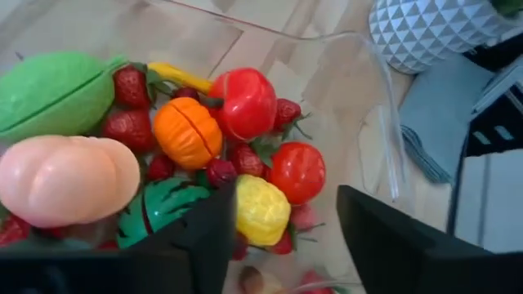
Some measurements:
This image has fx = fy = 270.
depth at the red tomato-like ball at (296, 172):
8.4 inches
offset from gripper axis to the bumpy yellow fruit at (261, 209):
left 0.5 inches, down 1.9 inches
planar TCP move to the red pepper-like fruit at (246, 101):
left 0.9 inches, up 0.9 inches
finger-to-green rounded fruit at (53, 91) gap:
5.7 inches
L/R of the orange ribbed fruit at (186, 132) w.r.t. gripper:
left
the pale peach lobed fruit at (68, 179) distance (gripper tips):
4.3 inches
required lateral move for the red tomato-like ball at (296, 172):
right
